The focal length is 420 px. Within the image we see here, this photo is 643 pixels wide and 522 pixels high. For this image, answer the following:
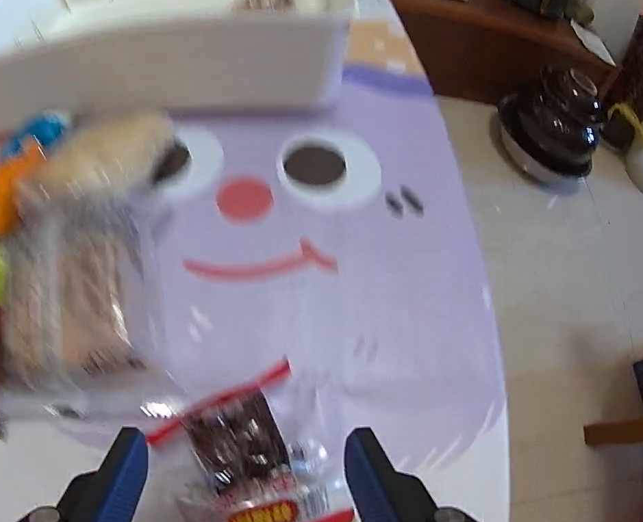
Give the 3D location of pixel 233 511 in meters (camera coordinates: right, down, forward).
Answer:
(-0.035, 0.108, 0.155)

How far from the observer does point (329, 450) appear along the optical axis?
186mm

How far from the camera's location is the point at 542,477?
0.79 m

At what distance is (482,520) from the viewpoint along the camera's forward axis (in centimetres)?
17.6

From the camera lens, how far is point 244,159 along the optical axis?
261mm

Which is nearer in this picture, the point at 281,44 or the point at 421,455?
the point at 421,455

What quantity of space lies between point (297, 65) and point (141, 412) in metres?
0.22

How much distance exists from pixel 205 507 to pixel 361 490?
0.10 m

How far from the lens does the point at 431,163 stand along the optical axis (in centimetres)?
27.4

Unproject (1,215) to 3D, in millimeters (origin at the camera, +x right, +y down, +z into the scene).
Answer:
(-164, -31, 172)

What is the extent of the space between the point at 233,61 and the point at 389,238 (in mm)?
142

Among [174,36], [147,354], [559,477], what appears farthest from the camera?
[559,477]

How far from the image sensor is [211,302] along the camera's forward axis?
215 mm

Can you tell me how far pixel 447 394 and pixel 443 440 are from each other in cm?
2.4

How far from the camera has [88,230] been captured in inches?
7.11

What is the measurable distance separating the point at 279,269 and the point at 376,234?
6.1 cm

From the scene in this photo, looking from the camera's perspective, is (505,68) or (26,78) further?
(505,68)

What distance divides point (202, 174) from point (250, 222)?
49mm

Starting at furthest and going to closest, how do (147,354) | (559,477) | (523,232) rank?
1. (523,232)
2. (559,477)
3. (147,354)

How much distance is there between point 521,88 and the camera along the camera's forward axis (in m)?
1.22

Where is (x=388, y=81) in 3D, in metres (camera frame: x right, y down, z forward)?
(0.058, -0.144, 0.311)

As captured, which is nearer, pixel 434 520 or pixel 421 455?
pixel 434 520

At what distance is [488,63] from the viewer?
1145 mm
